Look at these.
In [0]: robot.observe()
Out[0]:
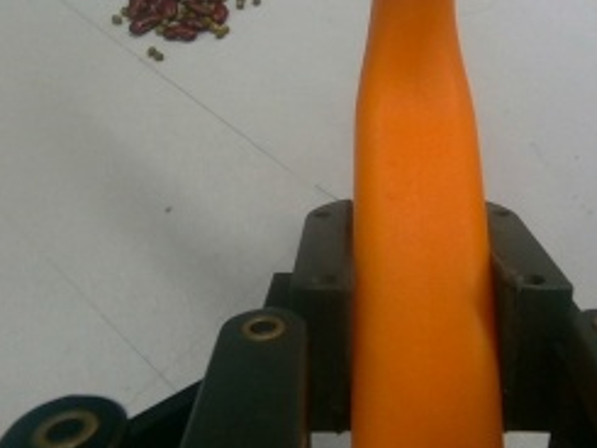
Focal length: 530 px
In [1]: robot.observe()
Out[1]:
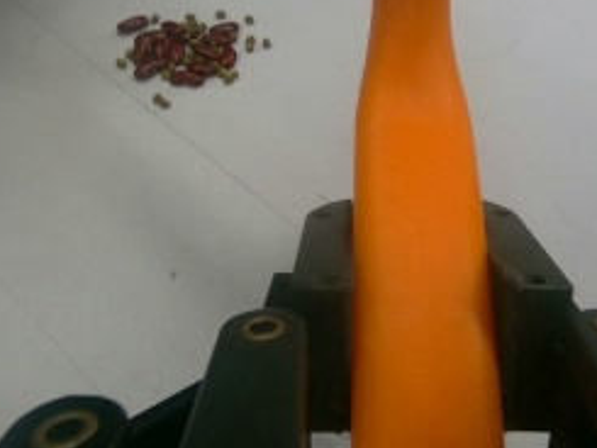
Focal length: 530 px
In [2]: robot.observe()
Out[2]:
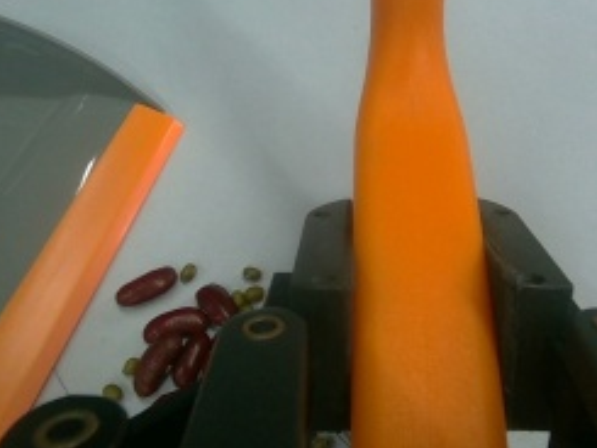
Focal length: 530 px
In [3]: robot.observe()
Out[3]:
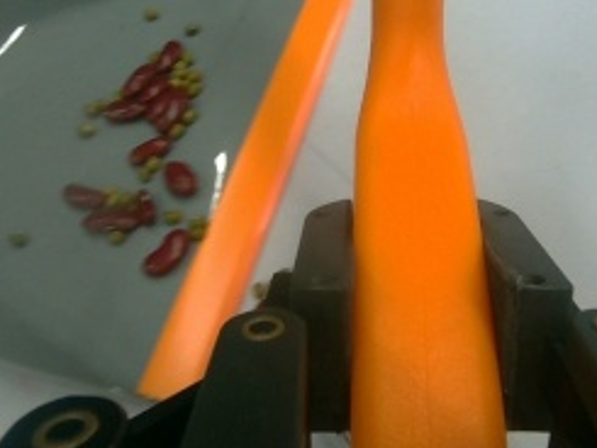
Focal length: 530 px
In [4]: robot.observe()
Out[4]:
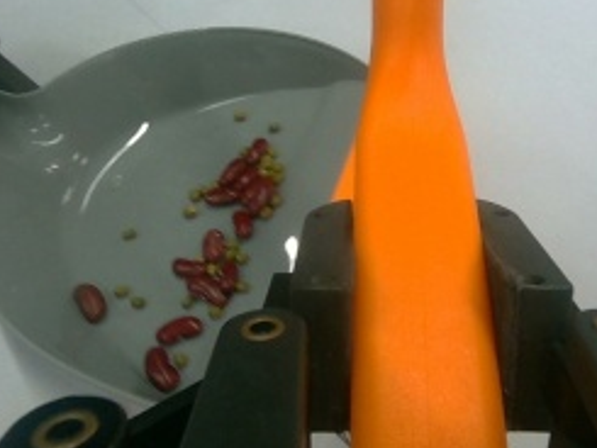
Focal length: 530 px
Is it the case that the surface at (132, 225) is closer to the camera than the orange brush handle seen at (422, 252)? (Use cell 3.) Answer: nope
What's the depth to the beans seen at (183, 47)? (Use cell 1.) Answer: Roughly 27.4 cm from the viewpoint.
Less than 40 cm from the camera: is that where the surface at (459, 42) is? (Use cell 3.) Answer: yep
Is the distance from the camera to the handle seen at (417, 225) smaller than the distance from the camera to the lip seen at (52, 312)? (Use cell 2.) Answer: yep
